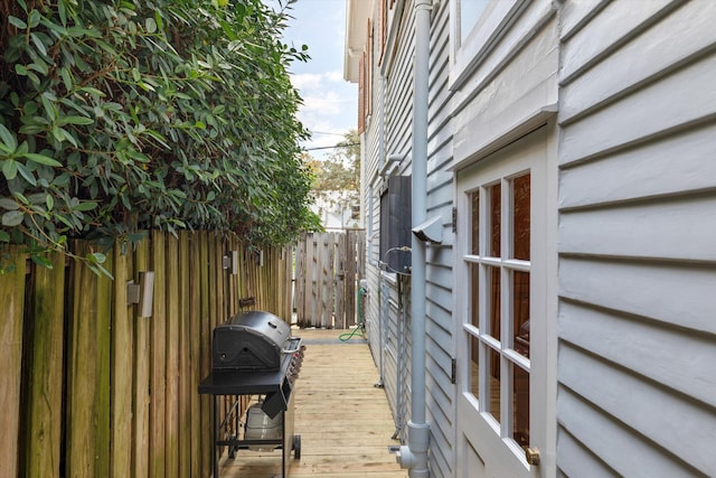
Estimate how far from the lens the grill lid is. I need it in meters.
3.03 m
